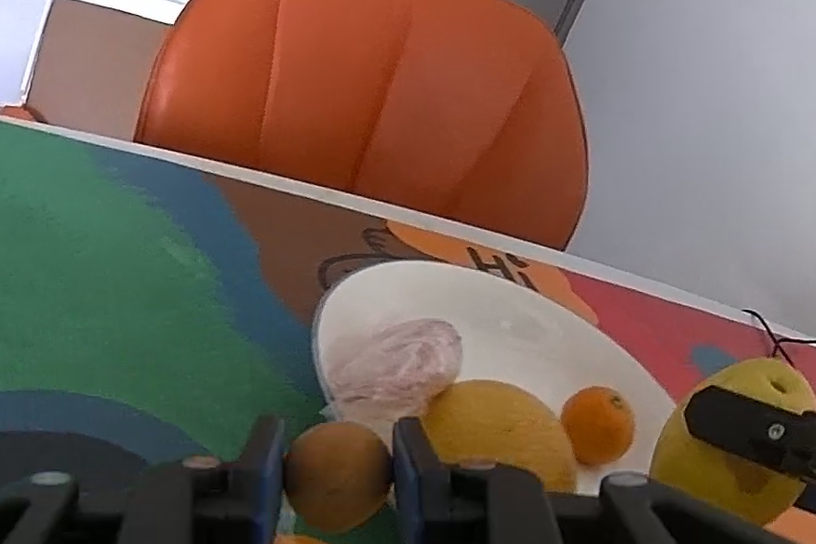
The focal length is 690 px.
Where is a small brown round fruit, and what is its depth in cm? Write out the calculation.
Location: (337, 473)
Endpoints: (338, 422), (338, 534)
Size in the image = 534 - 422 = 112 px
Physical size: about 2.2 cm
Depth = focal length * physical size / size in the image = 690 * 2.2 / 112 = 13.6 cm
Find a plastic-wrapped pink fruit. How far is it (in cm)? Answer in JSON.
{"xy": [397, 357], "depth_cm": 23.9}
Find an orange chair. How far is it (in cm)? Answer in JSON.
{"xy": [379, 97], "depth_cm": 72.9}
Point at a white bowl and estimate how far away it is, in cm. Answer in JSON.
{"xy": [537, 315], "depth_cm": 36.7}
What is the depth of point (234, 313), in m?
0.332
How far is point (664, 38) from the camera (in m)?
1.458
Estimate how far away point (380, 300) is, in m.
0.324
